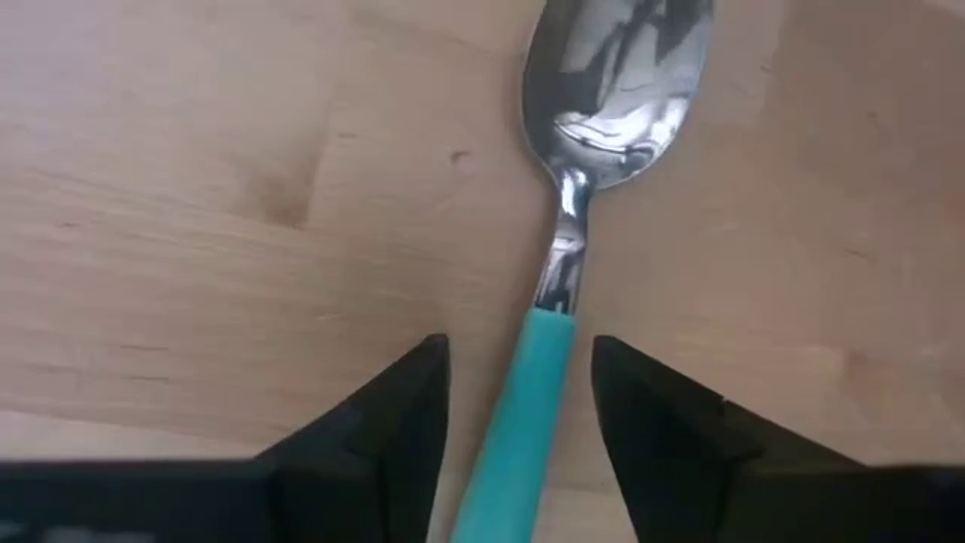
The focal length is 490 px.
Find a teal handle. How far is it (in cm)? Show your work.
Pixel: (501, 500)
Endpoints: (490, 423), (553, 441)
Span in pixels = √((553 - 490)² + (441 - 423)²) = 66 px
Physical span ≈ 1.3 cm
Distance = focal length · physical span / span in pixels = 490 · 1.3 / 66 = 9.7 cm
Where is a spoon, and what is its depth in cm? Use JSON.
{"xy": [618, 50], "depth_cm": 9.8}
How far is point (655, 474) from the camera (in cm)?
7.2
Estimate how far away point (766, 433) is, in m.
0.060
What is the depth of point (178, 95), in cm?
10.2
